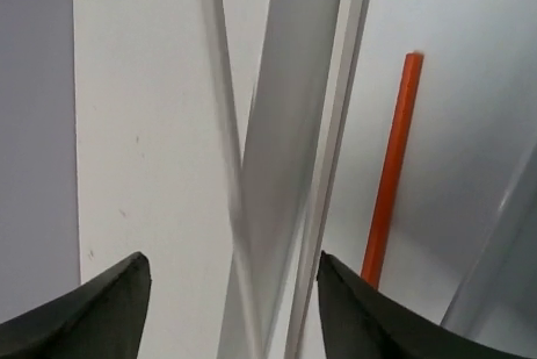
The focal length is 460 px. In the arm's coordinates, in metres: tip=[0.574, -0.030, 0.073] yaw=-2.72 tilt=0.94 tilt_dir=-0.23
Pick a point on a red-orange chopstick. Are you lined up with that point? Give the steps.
Red-orange chopstick: pixel (413, 59)
Going straight down, the gripper lands at: (332, 224)
Offset right in the image ≈ 0.027 m
Offset up in the image ≈ 0.063 m
Image right, in the arm's axes = (cos(yaw), sin(yaw)) = (cos(-2.72), sin(-2.72)) = (-0.912, -0.409)
Image up, in the arm's axes = (-sin(yaw), cos(yaw)) = (0.409, -0.912)
Move = offset right · image right + offset up · image up = 0.027 · (-0.912, -0.409) + 0.063 · (0.409, -0.912) = (0.001, -0.068) m
Target = tip + move = (0.574, -0.030) + (0.001, -0.068) = (0.575, -0.098) m
Length of the move = √(0.001² + (-0.068)²) = 0.068 m
Lined up (within 0.02 m)? 0.068 ≥ 0.02, so no
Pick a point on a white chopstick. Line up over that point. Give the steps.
White chopstick: pixel (352, 9)
Going straight down, the gripper lands at: (332, 224)
Offset right in the image ≈ 0.004 m
Offset up in the image ≈ 0.078 m
Image right, in the arm's axes = (cos(yaw), sin(yaw)) = (cos(-2.72), sin(-2.72)) = (-0.912, -0.409)
Image up, in the arm's axes = (-sin(yaw), cos(yaw)) = (0.409, -0.912)
Move = offset right · image right + offset up · image up = 0.004 · (-0.912, -0.409) + 0.078 · (0.409, -0.912) = (0.028, -0.073) m
Target = tip + move = (0.574, -0.030) + (0.028, -0.073) = (0.602, -0.103) m
Length of the move = √(0.028² + (-0.073)²) = 0.078 m
Lined up already (within 0.02 m)? 0.078 ≥ 0.02, so no
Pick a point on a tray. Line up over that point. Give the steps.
Tray: pixel (501, 7)
Going straight down, the gripper lands at: (332, 224)
Offset right in the image ≈ 0.050 m
Offset up in the image ≈ 0.077 m
Image right, in the arm's axes = (cos(yaw), sin(yaw)) = (cos(-2.72), sin(-2.72)) = (-0.912, -0.409)
Image up, in the arm's axes = (-sin(yaw), cos(yaw)) = (0.409, -0.912)
Move = offset right · image right + offset up · image up = 0.050 · (-0.912, -0.409) + 0.077 · (0.409, -0.912) = (-0.014, -0.091) m
Target = tip + move = (0.574, -0.030) + (-0.014, -0.091) = (0.560, -0.121) m
Length of the move = √((-0.014)² + (-0.091)²) = 0.092 m
Lined up already (within 0.02 m)? 0.092 ≥ 0.02, so no
